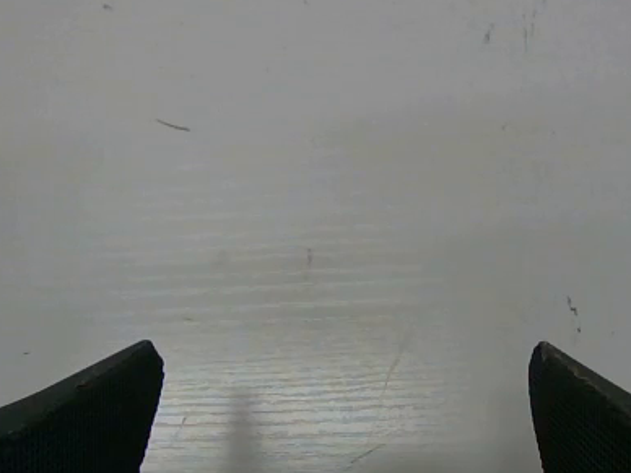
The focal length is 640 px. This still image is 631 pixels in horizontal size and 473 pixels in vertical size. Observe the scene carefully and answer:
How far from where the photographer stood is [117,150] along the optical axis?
0.217 metres

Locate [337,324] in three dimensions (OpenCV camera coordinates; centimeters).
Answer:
(0.7, 2.7, 19.2)

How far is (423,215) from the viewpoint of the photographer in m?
0.201

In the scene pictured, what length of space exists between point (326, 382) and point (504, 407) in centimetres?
5.3

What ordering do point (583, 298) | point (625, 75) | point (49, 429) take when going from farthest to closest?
1. point (625, 75)
2. point (583, 298)
3. point (49, 429)

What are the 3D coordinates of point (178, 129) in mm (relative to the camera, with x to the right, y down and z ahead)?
(-45, -35, 218)

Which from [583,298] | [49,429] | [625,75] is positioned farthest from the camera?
[625,75]

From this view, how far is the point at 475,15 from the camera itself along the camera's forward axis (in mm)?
223

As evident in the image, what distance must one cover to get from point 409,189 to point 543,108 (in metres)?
0.054

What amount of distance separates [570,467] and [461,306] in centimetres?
8.4

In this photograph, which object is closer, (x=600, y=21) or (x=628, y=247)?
(x=628, y=247)

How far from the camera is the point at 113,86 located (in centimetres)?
22.5

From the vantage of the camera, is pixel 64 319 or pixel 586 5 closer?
pixel 64 319

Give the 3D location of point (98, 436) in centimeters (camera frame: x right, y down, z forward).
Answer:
(-3.9, 3.6, 11.5)

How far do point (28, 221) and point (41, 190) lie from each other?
1.1 cm

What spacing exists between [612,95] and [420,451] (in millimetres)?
133

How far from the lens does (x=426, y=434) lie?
0.180m

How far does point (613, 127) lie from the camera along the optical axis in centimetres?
20.6

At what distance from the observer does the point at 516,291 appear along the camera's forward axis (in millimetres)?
191

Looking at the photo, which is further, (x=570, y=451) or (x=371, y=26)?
(x=371, y=26)

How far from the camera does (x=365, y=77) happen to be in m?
0.219

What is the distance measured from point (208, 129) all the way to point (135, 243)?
0.044m

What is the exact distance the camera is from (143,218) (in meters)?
0.209
